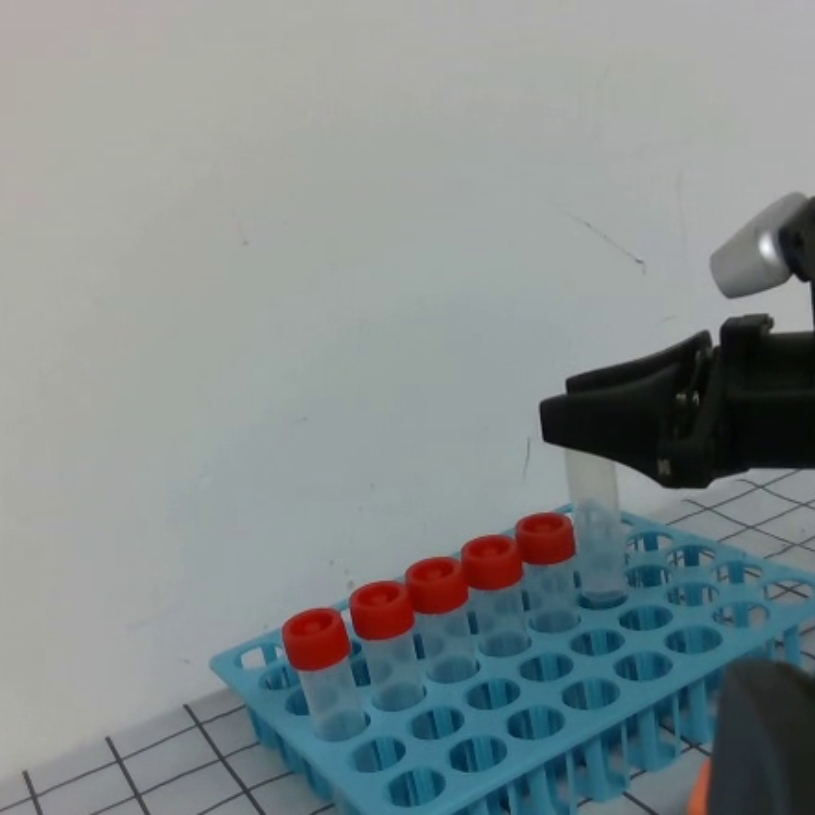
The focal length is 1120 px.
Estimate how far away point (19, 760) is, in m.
0.652
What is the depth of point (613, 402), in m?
0.488
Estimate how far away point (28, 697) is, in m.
0.646
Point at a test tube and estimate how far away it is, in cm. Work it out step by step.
Pixel: (316, 637)
Endpoints: (306, 613), (348, 739)
Size in the image = √((348 - 306)² + (739 - 613)²) = 133 px
Real size ≈ 6.4 cm
Distance = focal length · real size / size in the image = 1120 · 6.4 / 133 = 53.9 cm
